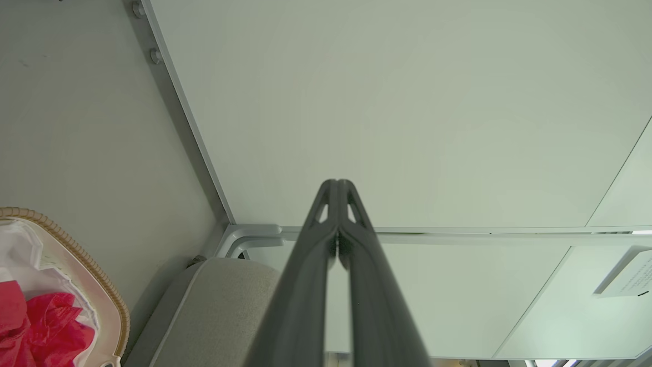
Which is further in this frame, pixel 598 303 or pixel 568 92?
pixel 598 303

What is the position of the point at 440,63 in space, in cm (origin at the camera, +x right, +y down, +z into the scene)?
(25.3, -26.7, 59.9)

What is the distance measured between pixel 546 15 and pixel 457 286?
79.4cm

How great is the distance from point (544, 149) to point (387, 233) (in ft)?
1.540

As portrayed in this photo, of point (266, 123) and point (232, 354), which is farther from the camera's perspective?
point (266, 123)

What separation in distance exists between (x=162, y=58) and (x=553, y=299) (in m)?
1.427

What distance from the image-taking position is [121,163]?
610mm

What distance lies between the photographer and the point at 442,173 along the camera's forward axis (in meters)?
0.743

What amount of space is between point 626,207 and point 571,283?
0.320m

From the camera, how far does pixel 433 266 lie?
87.4 cm

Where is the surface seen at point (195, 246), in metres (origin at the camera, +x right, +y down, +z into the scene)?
(-0.415, 0.199, 0.856)

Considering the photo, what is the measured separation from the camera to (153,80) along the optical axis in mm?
727

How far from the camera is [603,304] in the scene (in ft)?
2.968

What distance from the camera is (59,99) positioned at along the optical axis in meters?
0.482

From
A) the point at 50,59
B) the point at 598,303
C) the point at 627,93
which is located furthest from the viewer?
the point at 598,303

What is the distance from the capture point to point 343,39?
0.604 meters

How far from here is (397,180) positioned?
0.775 meters

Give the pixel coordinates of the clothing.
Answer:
[23, 332]
